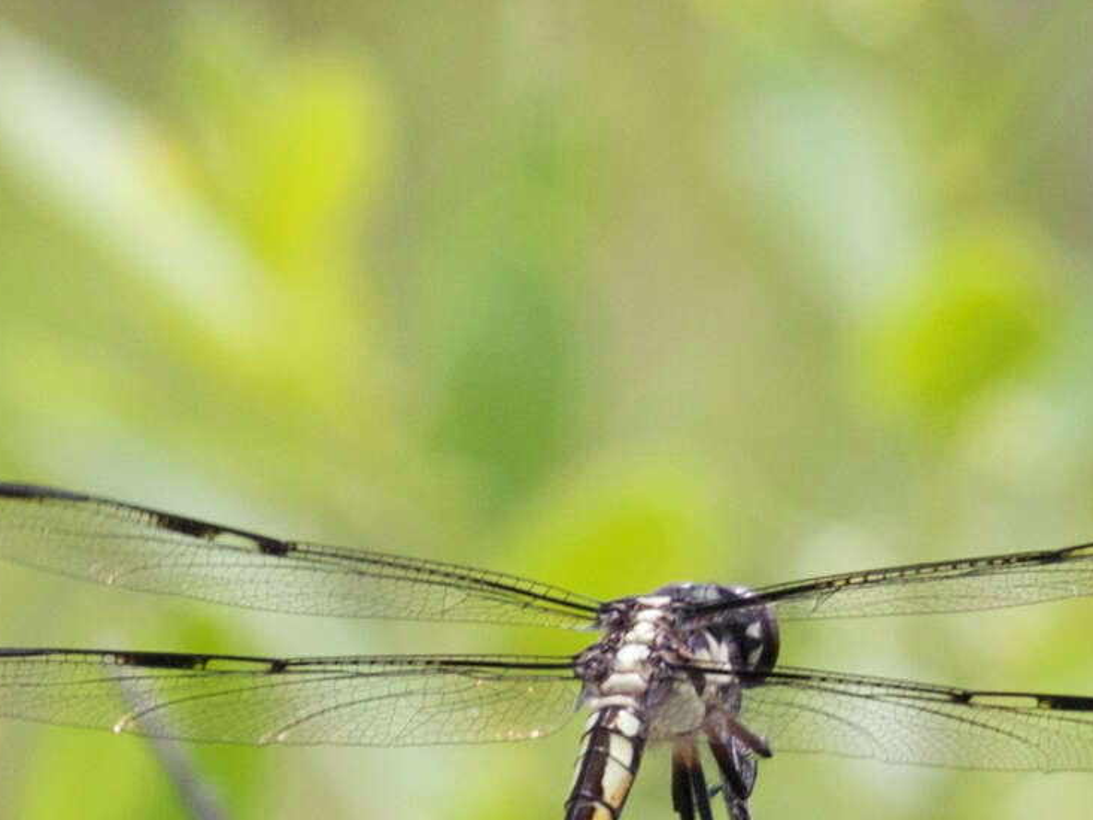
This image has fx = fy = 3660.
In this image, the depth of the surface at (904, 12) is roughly 0.28 m.
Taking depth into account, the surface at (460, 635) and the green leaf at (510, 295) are 0.03 m apart.
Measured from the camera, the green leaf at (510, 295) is 0.25 m away.
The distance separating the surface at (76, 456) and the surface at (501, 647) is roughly 0.03 m.
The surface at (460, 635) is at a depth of 0.27 m.
